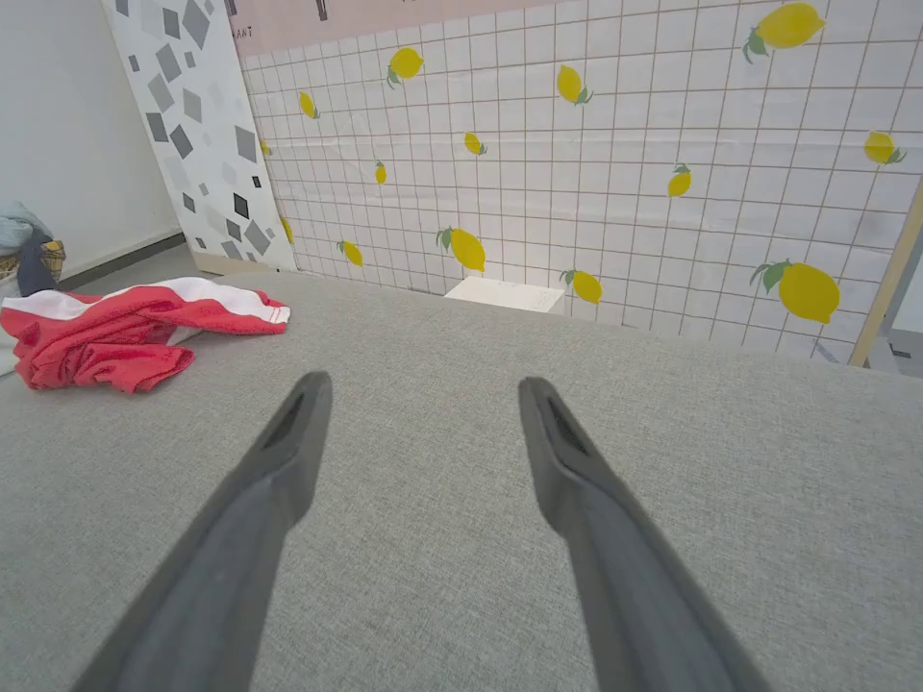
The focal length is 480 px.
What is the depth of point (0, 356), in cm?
126.9
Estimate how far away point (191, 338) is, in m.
0.457
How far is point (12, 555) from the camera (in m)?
0.269
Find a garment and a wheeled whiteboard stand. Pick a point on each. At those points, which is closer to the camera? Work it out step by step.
Garment: at (98, 339), depth ≈ 39.5 cm
Wheeled whiteboard stand: at (180, 647), depth ≈ 5.4 cm
Comparison: 5.4 < 39.5
Closer to the camera: wheeled whiteboard stand
